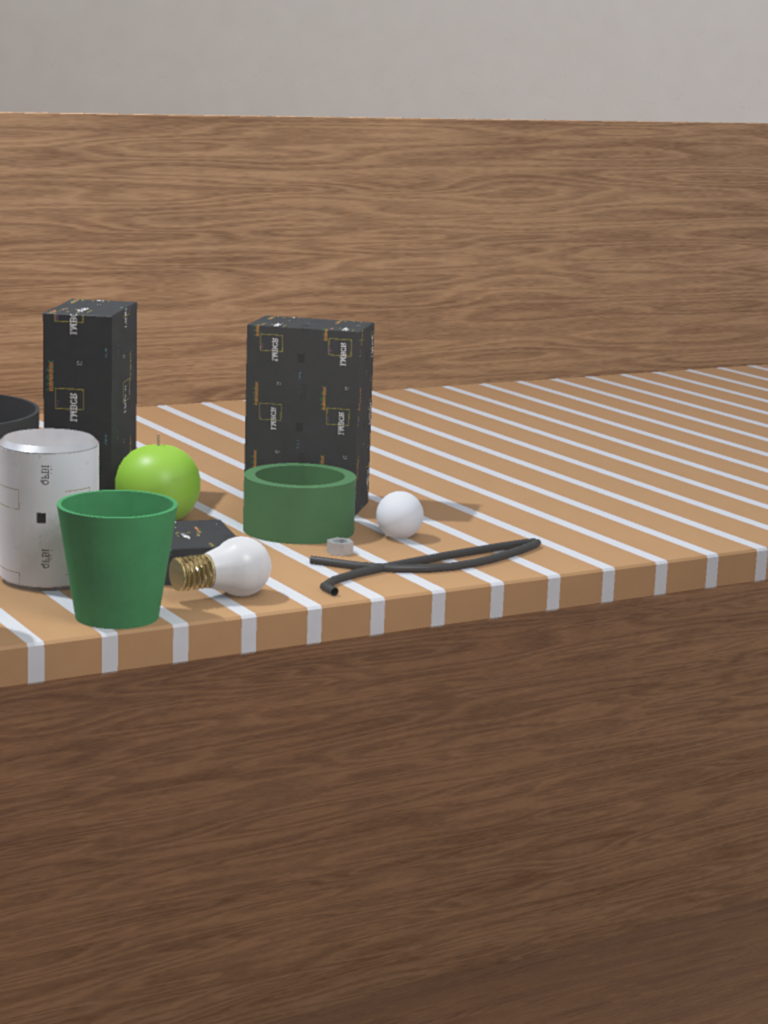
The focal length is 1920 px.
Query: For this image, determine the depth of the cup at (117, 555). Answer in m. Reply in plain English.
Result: Measured from the camera, the cup at (117, 555) is 1.33 m away.
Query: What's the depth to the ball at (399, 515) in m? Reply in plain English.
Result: The depth at the ball at (399, 515) is 1.60 m.
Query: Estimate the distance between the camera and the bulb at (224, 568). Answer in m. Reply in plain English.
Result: The distance between the lens and the bulb at (224, 568) is 1.41 m.
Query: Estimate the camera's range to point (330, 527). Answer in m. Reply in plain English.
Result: Measured from the camera, point (330, 527) is 1.60 m away.
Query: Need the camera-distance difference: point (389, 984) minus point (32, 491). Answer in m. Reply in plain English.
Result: Behind point (32, 491), at a greater camera distance, sits point (389, 984), by 1.11 m.
